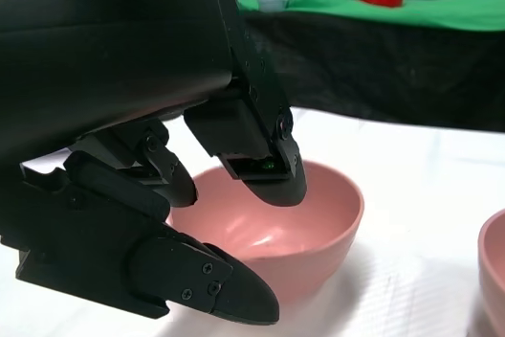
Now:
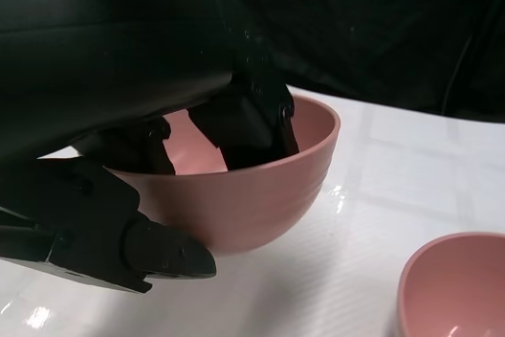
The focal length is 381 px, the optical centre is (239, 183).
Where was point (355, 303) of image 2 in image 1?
[438, 283]
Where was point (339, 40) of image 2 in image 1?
[400, 84]
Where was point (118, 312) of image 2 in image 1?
hidden
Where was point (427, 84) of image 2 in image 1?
[497, 118]
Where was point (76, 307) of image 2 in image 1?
hidden
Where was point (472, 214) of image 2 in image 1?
out of view
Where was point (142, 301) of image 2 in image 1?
hidden
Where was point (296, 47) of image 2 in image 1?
[359, 94]
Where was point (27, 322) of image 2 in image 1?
hidden
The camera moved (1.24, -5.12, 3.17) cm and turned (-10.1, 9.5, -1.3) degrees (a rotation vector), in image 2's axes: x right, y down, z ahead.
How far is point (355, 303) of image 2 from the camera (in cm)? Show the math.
Match in image 1: (438, 283)
Lens distortion: small
Without the rotation = (438, 283) rotated by (10.1, -9.5, 1.3) degrees = (358, 213)
Parallax in y = 213 - 303 = -90 px
Pixels from centre = 213 - 183 = 30 px
Depth = (focal length × move down - pixels from centre × move ahead) / parallax = (381 × (-5.12) - 30 × 3.17) / (-90) = (-1950.72 - 95.1) / (-90) = -2045.82 / (-90) = 22.7 cm
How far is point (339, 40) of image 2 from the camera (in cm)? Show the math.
Match in image 1: (400, 84)
Lens distortion: small
Without the rotation = (400, 84) rotated by (10.1, -9.5, 1.3) degrees = (340, 19)
Parallax in y = 19 - 40 = -21 px
Pixels from centre = 19 - 183 = -164 px
Depth = (focal length × move down - pixels from centre × move ahead) / parallax = (381 × (-5.12) - (-164) × 3.17) / (-21) = (-1950.72 - (-519.88)) / (-21) = -1430.84 / (-21) = 68.1 cm
